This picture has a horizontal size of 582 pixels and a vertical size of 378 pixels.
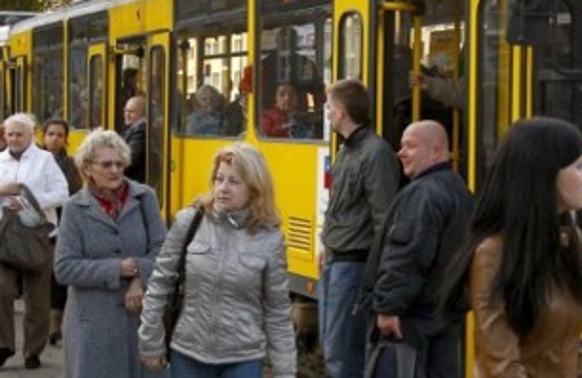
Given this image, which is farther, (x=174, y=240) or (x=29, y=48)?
(x=29, y=48)

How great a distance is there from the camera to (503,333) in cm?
363

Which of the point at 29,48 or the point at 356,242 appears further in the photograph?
the point at 29,48

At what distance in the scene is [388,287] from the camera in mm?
6234

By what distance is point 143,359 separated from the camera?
562 cm

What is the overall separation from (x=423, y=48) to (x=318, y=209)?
1517 millimetres

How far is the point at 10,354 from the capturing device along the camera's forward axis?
993 centimetres

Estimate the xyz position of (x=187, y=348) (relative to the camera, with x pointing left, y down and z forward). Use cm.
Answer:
(40, 61, 553)

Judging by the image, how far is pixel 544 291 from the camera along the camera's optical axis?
3.66 m

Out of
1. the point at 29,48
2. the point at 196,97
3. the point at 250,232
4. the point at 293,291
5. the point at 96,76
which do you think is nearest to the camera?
the point at 250,232

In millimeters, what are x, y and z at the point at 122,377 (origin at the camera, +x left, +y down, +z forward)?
(738, 826, 6345)

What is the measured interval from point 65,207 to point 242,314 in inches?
53.0

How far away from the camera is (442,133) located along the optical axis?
6400 millimetres

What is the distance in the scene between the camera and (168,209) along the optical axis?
480 inches

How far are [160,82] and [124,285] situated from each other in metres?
6.44

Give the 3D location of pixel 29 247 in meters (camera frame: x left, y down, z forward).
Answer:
(1.76, 0.40, 9.73)

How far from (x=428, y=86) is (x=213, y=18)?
150 inches

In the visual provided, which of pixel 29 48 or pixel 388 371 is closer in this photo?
pixel 388 371

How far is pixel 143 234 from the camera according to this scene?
21.3 feet

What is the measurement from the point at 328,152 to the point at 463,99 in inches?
64.0

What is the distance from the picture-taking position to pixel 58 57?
55.8 feet

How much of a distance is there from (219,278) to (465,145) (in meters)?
2.43

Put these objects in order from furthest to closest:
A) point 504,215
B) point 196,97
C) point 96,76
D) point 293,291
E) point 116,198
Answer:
point 96,76
point 196,97
point 293,291
point 116,198
point 504,215
